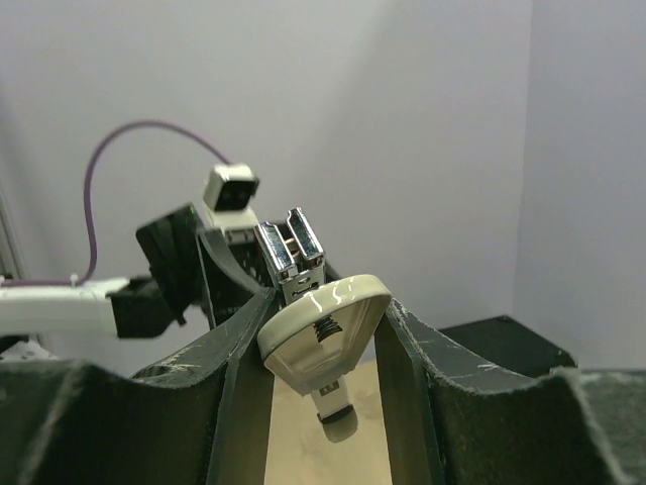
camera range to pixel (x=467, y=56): 0.798 metres
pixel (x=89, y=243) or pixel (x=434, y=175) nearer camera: Pixel (x=89, y=243)
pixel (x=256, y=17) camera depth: 0.688 metres
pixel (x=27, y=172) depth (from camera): 0.670 metres
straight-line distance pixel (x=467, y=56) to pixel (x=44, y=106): 0.781 metres
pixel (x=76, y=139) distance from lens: 0.674 metres
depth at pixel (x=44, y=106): 0.650 metres
